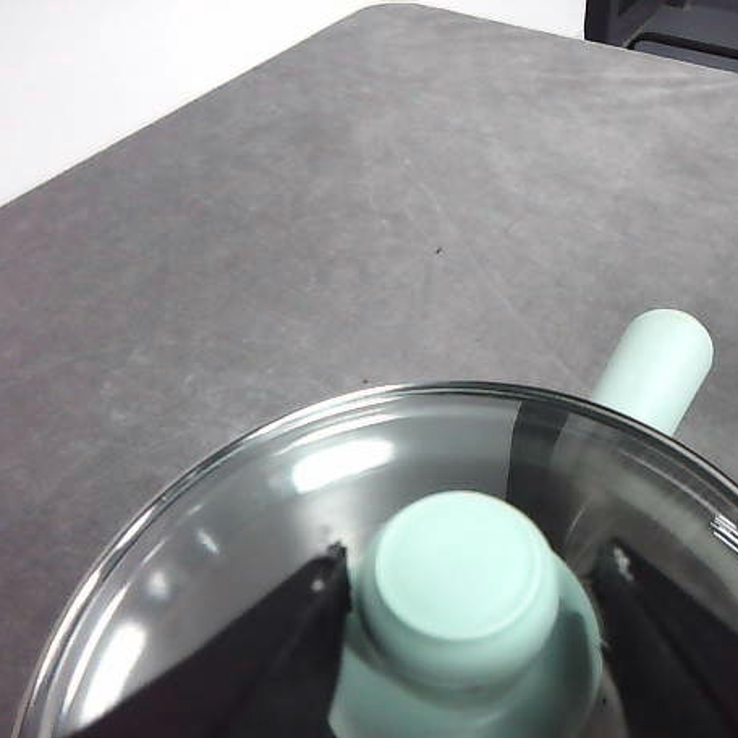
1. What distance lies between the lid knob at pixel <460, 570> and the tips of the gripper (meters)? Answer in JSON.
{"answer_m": 0.013}
